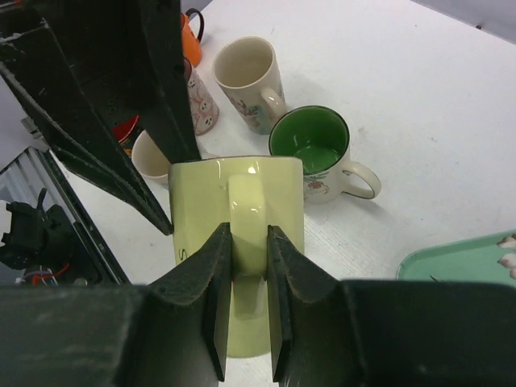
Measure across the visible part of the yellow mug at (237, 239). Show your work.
True span ≈ 10.5 cm
Opposite edges: (234, 157), (243, 357)
Span in the image = √((243 - 234)² + (357 - 157)²) = 200 px
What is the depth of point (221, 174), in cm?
16.2
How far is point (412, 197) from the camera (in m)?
0.45
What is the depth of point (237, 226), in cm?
13.6
